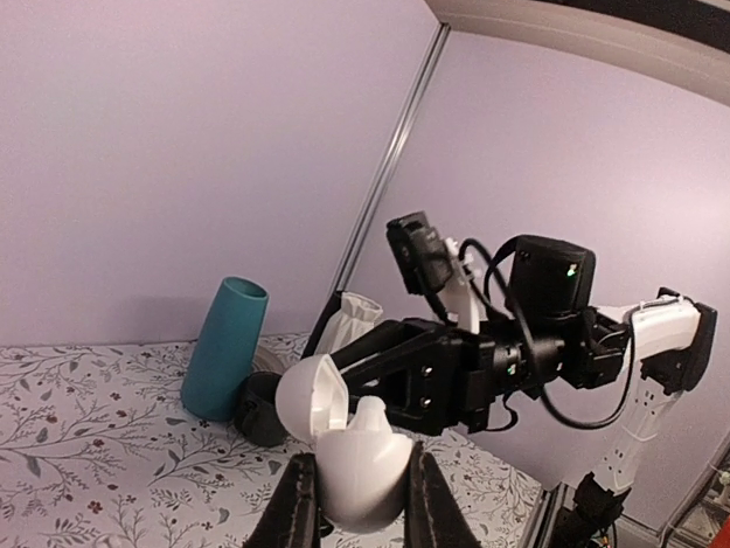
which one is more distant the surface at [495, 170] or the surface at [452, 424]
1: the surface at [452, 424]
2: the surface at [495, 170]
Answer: 2
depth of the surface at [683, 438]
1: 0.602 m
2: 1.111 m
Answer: 1
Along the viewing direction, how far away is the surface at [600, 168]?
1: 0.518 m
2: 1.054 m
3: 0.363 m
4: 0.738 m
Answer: 4
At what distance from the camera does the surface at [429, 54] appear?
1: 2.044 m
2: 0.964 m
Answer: 2
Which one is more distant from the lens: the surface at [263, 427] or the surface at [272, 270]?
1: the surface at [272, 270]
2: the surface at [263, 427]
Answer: 1
